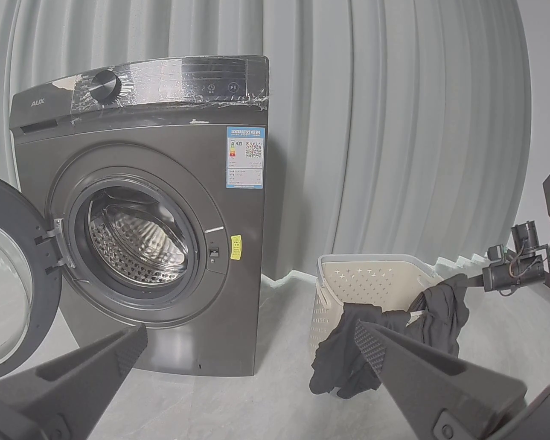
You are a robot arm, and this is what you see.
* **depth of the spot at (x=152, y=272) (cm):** 52
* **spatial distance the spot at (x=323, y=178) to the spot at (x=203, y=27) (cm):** 83
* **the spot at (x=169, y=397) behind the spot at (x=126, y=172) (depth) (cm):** 14
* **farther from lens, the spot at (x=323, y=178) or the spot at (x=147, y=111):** spot at (x=323, y=178)
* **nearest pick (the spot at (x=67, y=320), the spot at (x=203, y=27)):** spot at (x=67, y=320)
